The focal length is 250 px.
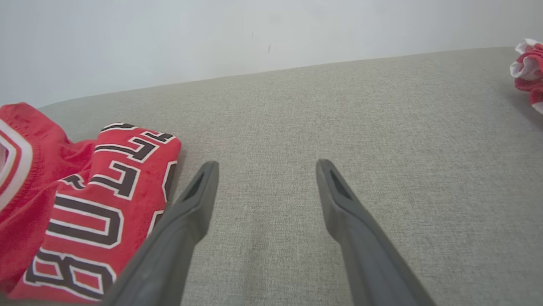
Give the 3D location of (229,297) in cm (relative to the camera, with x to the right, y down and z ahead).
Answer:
(-2.4, 8.3, 13.8)

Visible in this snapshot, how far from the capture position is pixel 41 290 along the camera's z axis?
0.483ft

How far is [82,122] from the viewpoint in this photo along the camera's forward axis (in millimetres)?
344

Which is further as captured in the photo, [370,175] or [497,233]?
[370,175]

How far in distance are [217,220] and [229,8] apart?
1.733 feet

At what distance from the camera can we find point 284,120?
269 mm

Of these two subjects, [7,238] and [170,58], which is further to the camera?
[170,58]

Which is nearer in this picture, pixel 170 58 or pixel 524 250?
pixel 524 250

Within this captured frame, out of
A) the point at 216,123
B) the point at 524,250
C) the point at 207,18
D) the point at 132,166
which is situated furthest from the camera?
the point at 207,18

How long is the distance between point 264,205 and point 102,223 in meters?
0.11

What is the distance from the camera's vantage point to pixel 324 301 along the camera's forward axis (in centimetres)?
13.0

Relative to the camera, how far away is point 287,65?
0.60 metres

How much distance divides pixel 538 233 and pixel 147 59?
0.75 m

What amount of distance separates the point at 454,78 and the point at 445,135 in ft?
0.42

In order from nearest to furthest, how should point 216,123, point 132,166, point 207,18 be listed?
point 132,166 < point 216,123 < point 207,18

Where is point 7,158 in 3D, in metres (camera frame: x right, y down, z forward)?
(-0.204, 0.004, 0.183)

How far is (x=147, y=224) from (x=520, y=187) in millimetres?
265

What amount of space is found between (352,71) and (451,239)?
0.935 ft

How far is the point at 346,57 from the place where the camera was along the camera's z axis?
0.57m

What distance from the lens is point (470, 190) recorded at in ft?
0.54

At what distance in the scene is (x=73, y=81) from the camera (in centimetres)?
69.1

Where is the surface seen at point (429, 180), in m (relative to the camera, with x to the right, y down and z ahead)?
(0.117, 0.020, 0.178)

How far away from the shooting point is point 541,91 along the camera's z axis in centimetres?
21.2
